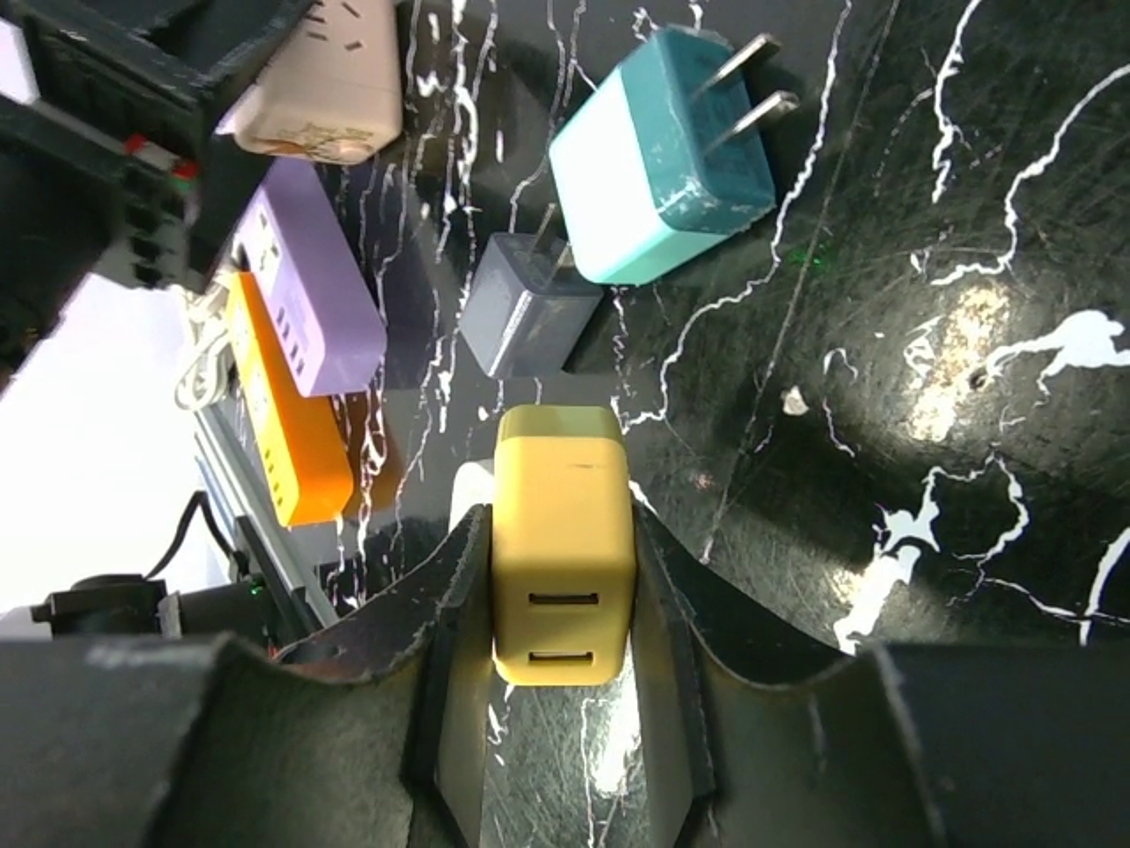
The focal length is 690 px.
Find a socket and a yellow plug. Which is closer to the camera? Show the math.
Socket: at (288, 239), depth ≈ 32.6 cm
Yellow plug: at (562, 548), depth ≈ 12.0 cm
Depths: 12.0 < 32.6
Closer to the camera: yellow plug
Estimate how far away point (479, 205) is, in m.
0.250
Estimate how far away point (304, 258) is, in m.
0.323
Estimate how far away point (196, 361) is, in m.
0.547
